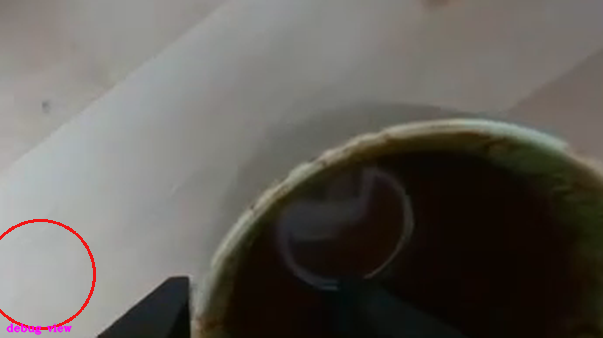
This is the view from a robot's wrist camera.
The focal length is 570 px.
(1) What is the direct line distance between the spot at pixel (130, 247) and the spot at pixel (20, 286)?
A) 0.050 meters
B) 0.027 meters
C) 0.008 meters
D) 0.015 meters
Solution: A) 0.050 meters
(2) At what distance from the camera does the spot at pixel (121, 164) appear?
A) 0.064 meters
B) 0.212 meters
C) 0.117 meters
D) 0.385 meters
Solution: B) 0.212 meters
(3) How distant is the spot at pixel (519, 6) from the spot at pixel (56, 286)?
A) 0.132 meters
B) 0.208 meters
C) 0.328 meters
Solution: B) 0.208 meters
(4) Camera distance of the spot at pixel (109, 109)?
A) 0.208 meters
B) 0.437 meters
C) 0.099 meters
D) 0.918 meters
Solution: A) 0.208 meters
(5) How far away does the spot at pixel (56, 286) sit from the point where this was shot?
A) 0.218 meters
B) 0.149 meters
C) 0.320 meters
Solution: A) 0.218 meters
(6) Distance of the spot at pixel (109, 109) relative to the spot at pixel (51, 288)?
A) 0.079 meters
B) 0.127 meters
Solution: A) 0.079 meters
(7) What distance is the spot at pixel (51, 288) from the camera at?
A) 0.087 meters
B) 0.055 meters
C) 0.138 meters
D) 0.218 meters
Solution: D) 0.218 meters
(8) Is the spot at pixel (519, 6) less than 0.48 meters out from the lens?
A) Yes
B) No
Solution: A) Yes
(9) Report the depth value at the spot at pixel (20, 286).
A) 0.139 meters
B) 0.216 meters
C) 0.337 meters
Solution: B) 0.216 meters
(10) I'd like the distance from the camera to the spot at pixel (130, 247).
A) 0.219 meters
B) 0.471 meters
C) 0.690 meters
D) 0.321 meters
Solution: A) 0.219 meters
